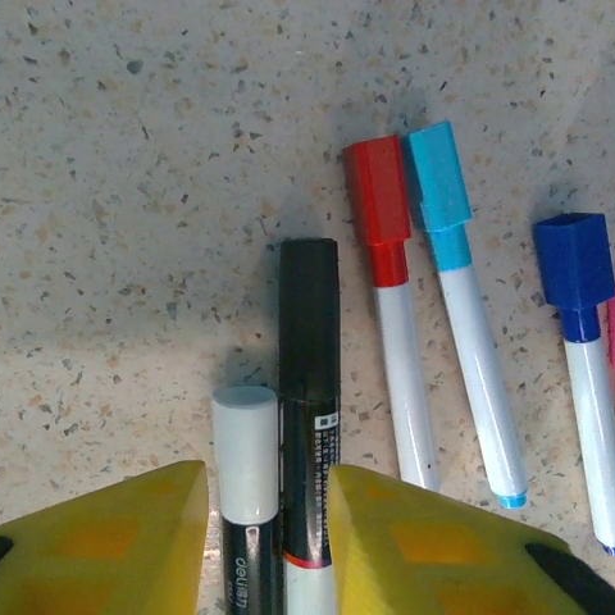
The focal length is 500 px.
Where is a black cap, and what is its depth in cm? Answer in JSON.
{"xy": [308, 308], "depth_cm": 11.6}
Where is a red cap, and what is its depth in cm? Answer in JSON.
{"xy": [378, 205], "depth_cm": 11.6}
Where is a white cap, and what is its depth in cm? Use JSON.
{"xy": [245, 442], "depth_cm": 11.9}
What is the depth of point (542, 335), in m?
0.140
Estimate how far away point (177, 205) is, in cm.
12.0
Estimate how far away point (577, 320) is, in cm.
13.1
